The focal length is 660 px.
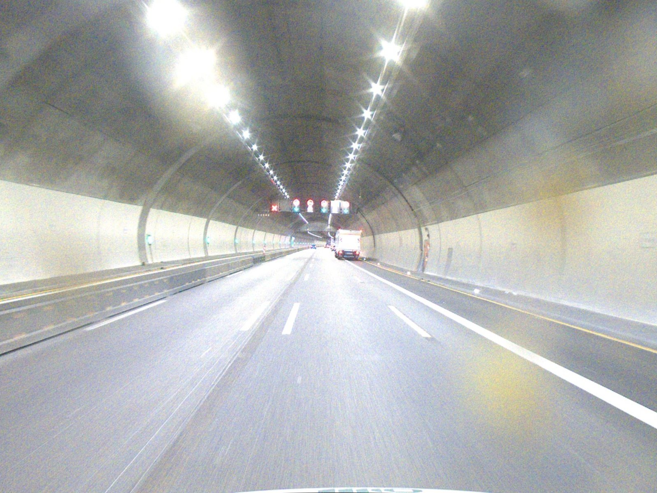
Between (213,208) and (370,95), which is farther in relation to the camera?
(213,208)

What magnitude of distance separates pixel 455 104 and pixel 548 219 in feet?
16.1

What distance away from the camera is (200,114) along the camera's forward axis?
30515 millimetres

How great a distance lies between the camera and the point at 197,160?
1517 inches

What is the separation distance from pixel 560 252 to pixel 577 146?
4.12 meters

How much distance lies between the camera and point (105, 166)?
2695 cm

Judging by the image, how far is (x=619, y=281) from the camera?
51.5 ft

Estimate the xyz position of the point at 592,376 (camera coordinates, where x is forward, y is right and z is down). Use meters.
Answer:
(8.21, 3.28, 1.54)

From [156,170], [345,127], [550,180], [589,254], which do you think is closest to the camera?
[589,254]

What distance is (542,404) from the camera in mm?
6595

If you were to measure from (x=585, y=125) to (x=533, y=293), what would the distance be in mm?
7172

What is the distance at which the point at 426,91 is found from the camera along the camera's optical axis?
23.3 metres

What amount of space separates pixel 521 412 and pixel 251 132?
1348 inches

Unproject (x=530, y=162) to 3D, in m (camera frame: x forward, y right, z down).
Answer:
(20.40, 6.24, -2.47)

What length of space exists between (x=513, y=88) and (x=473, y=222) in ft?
44.0

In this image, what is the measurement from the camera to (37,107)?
19.0m

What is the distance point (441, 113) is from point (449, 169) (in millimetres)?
5859

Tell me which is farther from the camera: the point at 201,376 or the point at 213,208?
the point at 213,208

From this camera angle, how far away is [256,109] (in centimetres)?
3319

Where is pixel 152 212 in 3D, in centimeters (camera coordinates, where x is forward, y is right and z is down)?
(3746, -989, -183)

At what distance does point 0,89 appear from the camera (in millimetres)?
16672

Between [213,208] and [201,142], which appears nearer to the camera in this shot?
[201,142]

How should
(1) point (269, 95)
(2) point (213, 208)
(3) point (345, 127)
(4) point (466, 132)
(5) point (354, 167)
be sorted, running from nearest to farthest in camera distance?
1. (4) point (466, 132)
2. (1) point (269, 95)
3. (3) point (345, 127)
4. (5) point (354, 167)
5. (2) point (213, 208)
